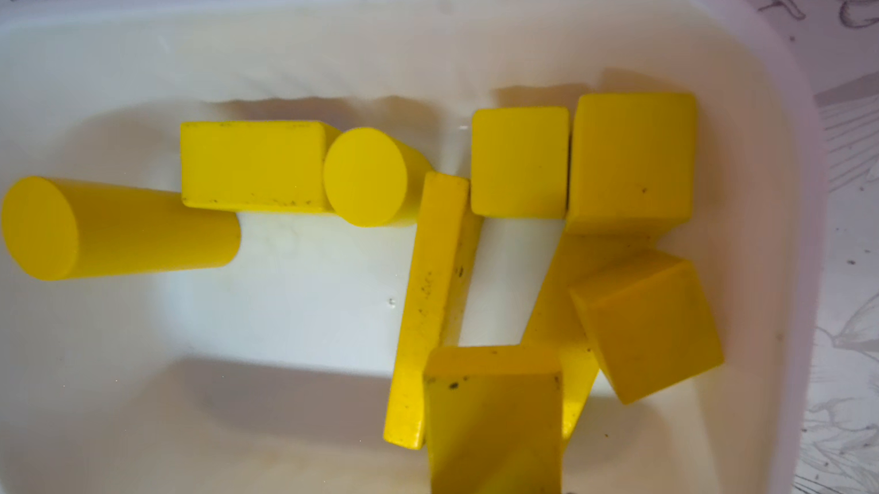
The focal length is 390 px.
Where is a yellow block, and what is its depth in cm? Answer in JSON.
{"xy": [492, 388], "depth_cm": 8.5}
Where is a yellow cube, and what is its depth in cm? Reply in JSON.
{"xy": [519, 137], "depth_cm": 11.8}
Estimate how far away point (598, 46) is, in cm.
9.8
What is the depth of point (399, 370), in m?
0.14
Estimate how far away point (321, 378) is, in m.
0.18
